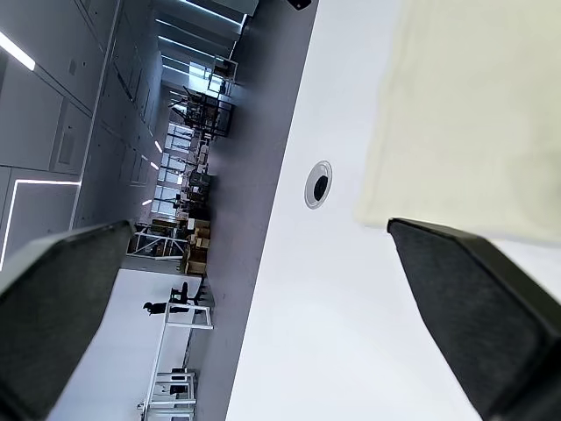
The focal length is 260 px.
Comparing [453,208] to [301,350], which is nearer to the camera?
[453,208]

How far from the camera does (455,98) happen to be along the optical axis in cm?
19.0

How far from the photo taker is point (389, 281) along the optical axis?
8.37 inches

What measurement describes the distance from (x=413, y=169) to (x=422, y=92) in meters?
0.070

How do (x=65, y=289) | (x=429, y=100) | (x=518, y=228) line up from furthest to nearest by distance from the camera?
1. (x=429, y=100)
2. (x=518, y=228)
3. (x=65, y=289)

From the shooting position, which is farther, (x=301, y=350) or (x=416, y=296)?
(x=301, y=350)

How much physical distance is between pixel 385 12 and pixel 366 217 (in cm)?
24.8

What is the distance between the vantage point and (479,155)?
0.162 meters

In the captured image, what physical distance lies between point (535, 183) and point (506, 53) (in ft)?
0.292

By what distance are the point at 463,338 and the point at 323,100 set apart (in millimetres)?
421

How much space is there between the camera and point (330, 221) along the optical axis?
320mm

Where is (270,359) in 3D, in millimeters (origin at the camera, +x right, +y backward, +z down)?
(-15, -408, 209)

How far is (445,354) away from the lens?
70 mm

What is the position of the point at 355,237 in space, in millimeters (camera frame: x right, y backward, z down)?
(76, -268, 14)

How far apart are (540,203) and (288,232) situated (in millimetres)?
334

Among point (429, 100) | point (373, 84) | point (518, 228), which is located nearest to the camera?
point (518, 228)

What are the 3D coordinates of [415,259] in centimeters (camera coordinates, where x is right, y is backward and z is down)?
(4.2, -8.1, 1.1)

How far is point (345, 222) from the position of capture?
0.291 m

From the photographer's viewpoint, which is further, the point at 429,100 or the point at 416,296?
the point at 429,100

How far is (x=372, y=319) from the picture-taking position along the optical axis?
221mm

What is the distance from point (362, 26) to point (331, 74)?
0.074 metres

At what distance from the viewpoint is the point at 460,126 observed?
0.592 feet

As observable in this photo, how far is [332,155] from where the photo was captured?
1.165 feet
